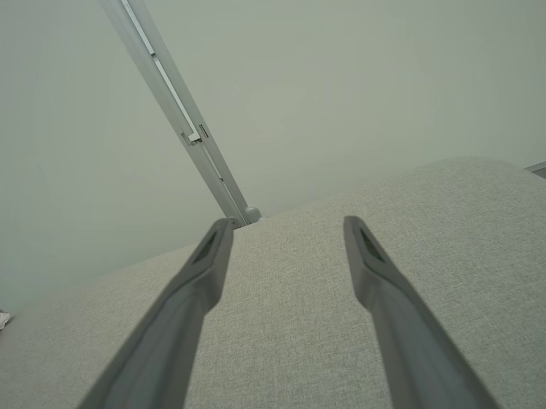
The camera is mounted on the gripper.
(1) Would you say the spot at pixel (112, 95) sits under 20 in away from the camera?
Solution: Nope.
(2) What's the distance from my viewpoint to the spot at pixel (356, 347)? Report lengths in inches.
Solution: The camera is 9.4 in from the spot at pixel (356, 347).
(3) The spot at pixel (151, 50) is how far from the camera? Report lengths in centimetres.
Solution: Approximately 61.3 cm.
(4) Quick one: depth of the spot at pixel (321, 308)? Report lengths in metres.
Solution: Somewhere near 0.285 m.
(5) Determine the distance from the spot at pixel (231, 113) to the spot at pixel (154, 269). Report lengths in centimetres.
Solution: The distance is about 40.2 cm.
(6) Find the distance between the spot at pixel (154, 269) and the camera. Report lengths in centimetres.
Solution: It's about 48.9 cm away.
